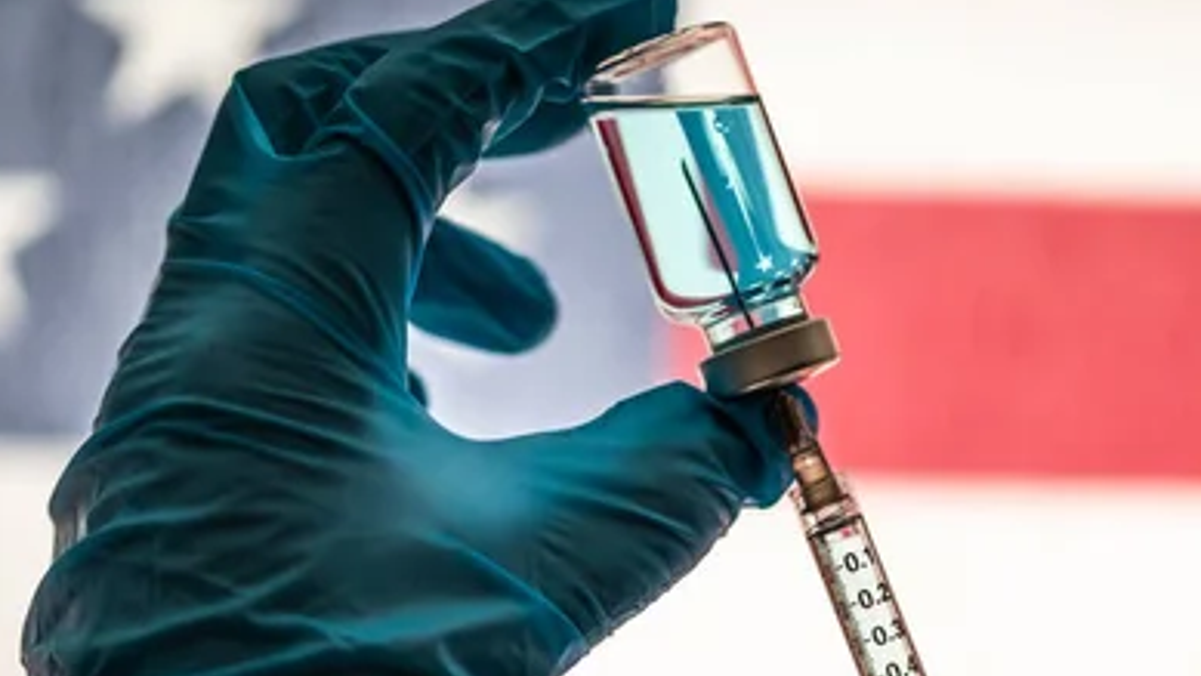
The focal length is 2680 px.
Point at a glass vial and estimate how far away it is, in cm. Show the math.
Location: (711, 205)
Edges: (649, 41), (779, 384)
Apparent size = √((779 - 649)² + (384 - 41)²) = 367 px
True size ≈ 5.1 cm
Depth = focal length × true size / apparent size = 2680 × 5.1 / 367 = 37.2 cm
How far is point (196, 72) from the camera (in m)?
0.46
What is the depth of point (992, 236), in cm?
46.1
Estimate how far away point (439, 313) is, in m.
0.42
